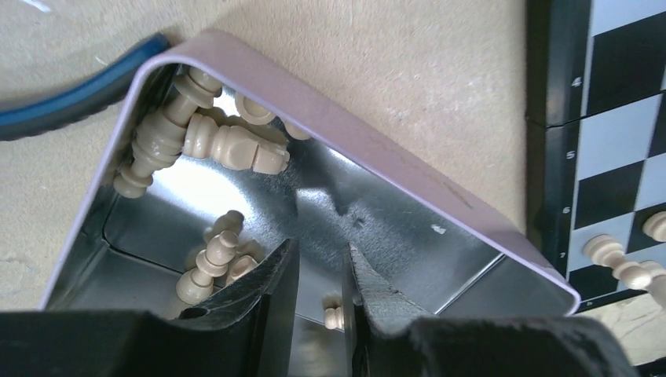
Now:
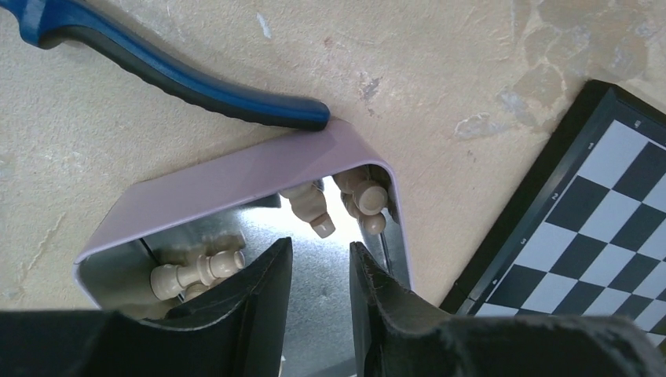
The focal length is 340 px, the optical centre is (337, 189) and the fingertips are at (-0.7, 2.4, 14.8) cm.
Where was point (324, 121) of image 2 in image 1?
[160, 50]
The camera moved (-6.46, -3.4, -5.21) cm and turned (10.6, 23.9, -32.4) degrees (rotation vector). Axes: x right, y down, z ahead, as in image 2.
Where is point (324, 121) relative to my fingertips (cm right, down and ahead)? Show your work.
Match in image 1: (160, 50)
Lens distortion: small
Corrected for the turn = (160, 50) rotated by (-10.6, -23.9, 32.4) degrees = (82, -42)
Disparity in x = 82 - 324 = -242 px
Pixels from centre = 82 - 337 = -255 px
Depth = (focal length × move right - pixels from centre × move ahead) / disparity = (340 × (-6.46) - (-255) × (-5.21)) / (-242) = (-2196.4 - 1328.55) / (-242) = -3524.95 / (-242) = 14.6 cm
Right of the camera = (x - centre x) × depth / focal length = (324 - 337) × 14.6 / 340 = -0.6 cm
Down from the camera = (y - centre y) × depth / focal length = (121 - 189) × 14.6 / 340 = -2.9 cm
Offset = (right, down, depth) - fingertips = (-0.6, -2.9, 14.6) - (-0.7, 2.4, 14.8) = (0.1, -5.3, -0.2) cm
Would the fingertips close on that exact spot? no
